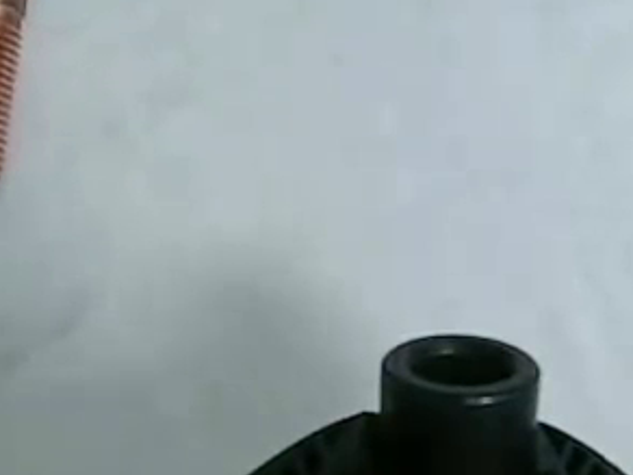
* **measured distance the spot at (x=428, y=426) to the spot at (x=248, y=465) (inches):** 2.1
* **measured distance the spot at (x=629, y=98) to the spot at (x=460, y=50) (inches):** 1.2
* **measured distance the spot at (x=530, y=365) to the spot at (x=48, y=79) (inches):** 4.0
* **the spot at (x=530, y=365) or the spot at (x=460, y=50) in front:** spot at (x=530, y=365)
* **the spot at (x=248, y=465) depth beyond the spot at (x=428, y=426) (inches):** 1.8
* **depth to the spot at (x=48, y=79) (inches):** 7.1
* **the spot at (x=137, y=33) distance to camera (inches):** 7.2
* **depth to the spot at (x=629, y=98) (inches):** 6.8
